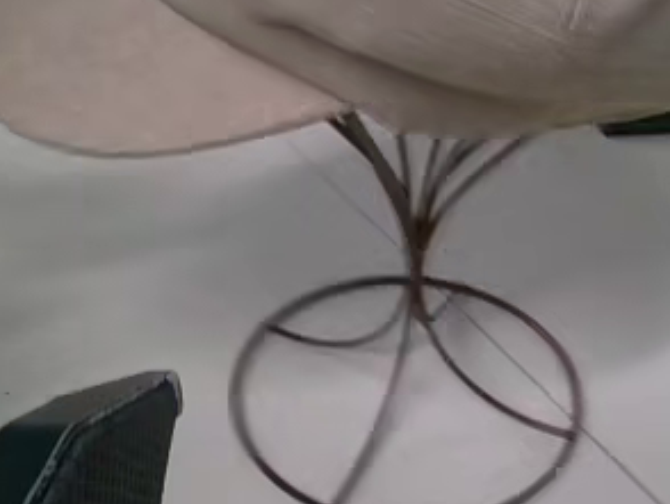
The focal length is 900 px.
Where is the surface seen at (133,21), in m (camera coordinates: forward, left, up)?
(0.238, 0.051, 0.058)

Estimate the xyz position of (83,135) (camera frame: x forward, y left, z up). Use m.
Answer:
(0.223, 0.061, 0.027)

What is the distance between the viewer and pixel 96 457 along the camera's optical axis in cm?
7.6

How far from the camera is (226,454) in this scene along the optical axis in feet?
1.161

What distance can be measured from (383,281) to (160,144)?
0.234m

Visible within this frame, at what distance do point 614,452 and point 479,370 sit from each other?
6.8cm

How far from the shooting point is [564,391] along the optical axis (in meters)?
0.382

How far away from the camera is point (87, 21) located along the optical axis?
0.791ft

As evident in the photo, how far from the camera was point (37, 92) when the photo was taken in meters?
0.233

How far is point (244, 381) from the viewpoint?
38.6cm

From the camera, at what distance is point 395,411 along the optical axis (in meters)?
0.373

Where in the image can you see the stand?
[415,245]

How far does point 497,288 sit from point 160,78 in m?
0.250

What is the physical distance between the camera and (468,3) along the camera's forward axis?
0.179 m

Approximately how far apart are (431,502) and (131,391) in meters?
0.263
